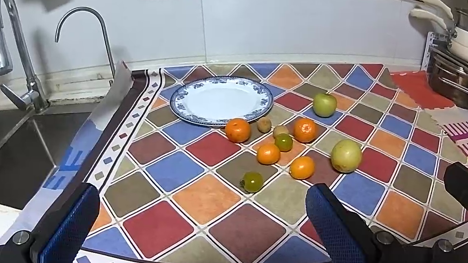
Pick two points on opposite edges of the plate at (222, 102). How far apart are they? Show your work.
Physical span ≈ 21.6 cm
Edge pixels: (169, 104), (273, 100)
Span in the image = √((273 − 169)² + (104 − 100)²) = 104 px
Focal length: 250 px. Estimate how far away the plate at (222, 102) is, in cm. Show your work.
Distance from the camera = focal length × physical span ÷ span in the image = 250 × 21.6 ÷ 104 = 51.9 cm
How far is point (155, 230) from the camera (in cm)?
27.6
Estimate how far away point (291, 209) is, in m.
0.285
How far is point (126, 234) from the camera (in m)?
0.269
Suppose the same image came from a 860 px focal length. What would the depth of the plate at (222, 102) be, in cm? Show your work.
Distance from the camera = focal length × physical span ÷ span in the image = 860 × 21.6 ÷ 104 = 178.6 cm
